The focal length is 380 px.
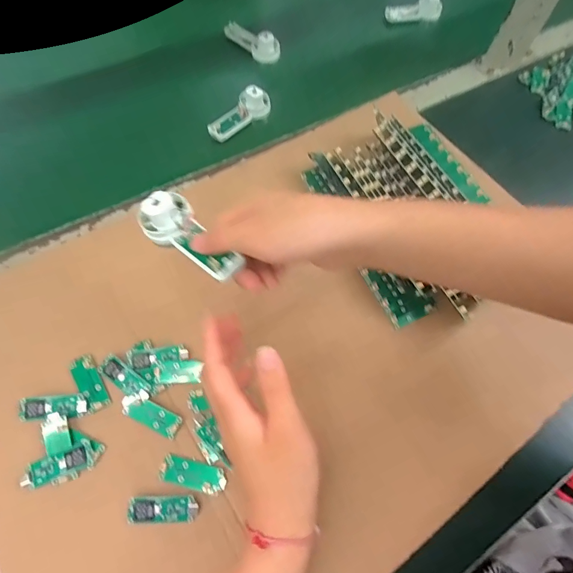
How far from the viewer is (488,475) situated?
31.2 centimetres

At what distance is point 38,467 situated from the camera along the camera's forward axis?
0.943 feet

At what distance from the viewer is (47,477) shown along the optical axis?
286 mm

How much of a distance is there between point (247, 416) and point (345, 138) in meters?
0.313

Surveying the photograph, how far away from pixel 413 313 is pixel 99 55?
2.125 feet

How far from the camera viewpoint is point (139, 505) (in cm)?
28.1

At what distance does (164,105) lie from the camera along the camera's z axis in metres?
0.678

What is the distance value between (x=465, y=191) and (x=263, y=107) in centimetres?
26.7

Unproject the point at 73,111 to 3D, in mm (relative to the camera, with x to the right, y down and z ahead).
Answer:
(-346, -284, 611)

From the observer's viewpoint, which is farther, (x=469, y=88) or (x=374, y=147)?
(x=469, y=88)

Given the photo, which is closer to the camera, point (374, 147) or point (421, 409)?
point (421, 409)

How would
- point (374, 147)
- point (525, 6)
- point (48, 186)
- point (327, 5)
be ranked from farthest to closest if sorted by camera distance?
point (327, 5)
point (48, 186)
point (525, 6)
point (374, 147)

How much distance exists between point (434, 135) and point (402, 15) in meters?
0.278

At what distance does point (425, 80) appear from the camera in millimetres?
538

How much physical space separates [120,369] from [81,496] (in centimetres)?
11.8

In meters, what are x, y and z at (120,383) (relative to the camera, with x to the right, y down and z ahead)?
(-0.141, 0.082, 0.321)

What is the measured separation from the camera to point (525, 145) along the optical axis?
1.783 ft

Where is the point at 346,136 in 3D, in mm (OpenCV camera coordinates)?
(66, -163, 410)

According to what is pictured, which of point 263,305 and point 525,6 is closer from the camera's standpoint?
point 263,305

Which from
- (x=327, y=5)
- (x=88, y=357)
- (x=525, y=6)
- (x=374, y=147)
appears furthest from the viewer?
(x=327, y=5)

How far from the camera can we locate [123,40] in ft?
2.067

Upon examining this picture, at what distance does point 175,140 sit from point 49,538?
0.617 meters

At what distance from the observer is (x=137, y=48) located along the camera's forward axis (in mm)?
641
